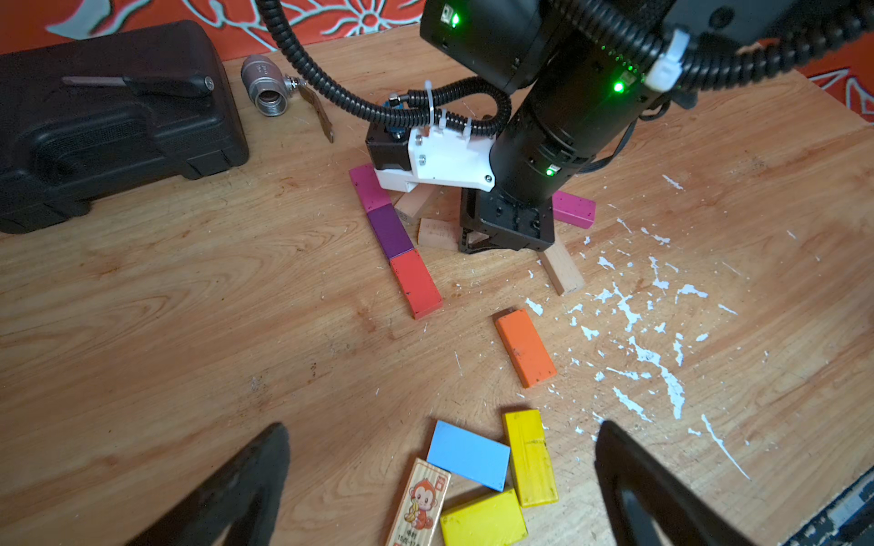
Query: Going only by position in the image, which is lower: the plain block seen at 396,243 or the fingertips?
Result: The fingertips
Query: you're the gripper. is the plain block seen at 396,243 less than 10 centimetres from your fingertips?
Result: No
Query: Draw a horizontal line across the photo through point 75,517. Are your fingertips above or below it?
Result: Above
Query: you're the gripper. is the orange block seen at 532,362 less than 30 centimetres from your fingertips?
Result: Yes
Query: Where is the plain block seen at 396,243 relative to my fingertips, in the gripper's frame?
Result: Left by 4.6 centimetres, down by 3.4 centimetres and forward by 22.1 centimetres
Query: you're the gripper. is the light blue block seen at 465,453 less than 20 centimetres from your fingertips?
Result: Yes
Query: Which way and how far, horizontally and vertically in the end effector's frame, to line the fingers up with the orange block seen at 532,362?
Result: Right by 7.9 centimetres and down by 10.5 centimetres
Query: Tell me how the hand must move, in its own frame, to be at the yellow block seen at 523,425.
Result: Right by 6.6 centimetres, down by 13.2 centimetres and forward by 10.3 centimetres
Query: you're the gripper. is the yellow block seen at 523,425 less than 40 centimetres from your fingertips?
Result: Yes
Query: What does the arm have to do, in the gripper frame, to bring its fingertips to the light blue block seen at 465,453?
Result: Right by 1.8 centimetres, down by 14.0 centimetres and forward by 8.6 centimetres
